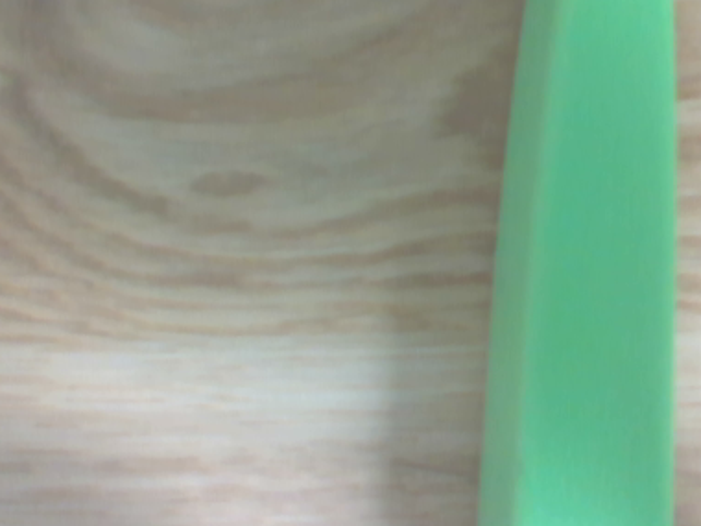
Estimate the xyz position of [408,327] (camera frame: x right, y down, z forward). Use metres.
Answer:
(0.008, 0.009, 0.158)

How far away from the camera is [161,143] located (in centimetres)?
15.8

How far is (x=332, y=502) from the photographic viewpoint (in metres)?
0.159

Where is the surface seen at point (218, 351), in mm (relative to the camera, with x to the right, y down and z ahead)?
(-19, 13, 159)

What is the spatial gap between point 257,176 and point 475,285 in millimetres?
34

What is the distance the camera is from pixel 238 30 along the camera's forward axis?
0.517ft

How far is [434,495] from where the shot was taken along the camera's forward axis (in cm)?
15.9

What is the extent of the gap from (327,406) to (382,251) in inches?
0.91

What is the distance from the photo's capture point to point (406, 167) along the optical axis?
0.158 meters

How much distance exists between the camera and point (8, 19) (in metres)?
0.158

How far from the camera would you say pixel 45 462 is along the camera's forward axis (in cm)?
15.9

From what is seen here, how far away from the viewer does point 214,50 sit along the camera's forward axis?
0.158 meters

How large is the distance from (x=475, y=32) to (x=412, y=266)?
0.034 meters

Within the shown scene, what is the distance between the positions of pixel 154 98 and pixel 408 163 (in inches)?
1.47

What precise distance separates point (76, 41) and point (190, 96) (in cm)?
1.8

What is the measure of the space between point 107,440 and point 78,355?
1.3 cm

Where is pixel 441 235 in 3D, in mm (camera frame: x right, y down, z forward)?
(13, -4, 158)

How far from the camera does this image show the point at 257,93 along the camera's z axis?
0.158 metres
